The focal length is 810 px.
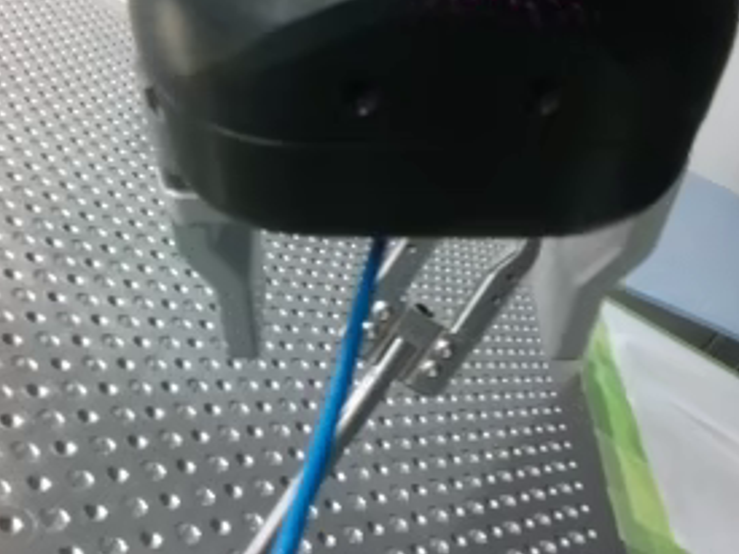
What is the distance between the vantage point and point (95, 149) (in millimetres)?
493

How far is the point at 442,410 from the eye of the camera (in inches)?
17.53

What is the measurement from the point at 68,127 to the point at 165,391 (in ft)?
0.782

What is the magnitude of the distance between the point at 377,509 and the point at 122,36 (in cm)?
52.4

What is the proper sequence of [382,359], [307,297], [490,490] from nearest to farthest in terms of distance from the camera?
[382,359]
[490,490]
[307,297]

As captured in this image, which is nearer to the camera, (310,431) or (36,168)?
(310,431)

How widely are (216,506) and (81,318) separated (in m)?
0.107

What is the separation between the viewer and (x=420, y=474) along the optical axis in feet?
1.246

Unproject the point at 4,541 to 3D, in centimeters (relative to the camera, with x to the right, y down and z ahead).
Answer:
(-10.6, 7.7, 23.4)

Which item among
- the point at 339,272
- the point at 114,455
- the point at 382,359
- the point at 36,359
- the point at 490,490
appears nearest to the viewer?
the point at 382,359

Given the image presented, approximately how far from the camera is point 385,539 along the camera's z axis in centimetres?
32.7

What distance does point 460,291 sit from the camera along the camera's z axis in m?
0.627

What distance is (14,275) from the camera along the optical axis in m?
0.346

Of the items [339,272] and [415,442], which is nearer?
[415,442]

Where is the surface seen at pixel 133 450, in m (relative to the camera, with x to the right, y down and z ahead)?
(-0.086, 0.063, 0.293)

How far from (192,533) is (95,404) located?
64 millimetres

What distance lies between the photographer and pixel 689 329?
0.908 meters

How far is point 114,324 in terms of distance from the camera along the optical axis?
352 millimetres

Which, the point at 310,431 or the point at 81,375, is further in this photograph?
the point at 310,431

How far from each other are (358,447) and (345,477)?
0.026m

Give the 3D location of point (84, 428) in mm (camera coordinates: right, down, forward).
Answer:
(-102, 54, 289)

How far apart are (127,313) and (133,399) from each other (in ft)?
0.192

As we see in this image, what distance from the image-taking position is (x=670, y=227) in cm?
110.4
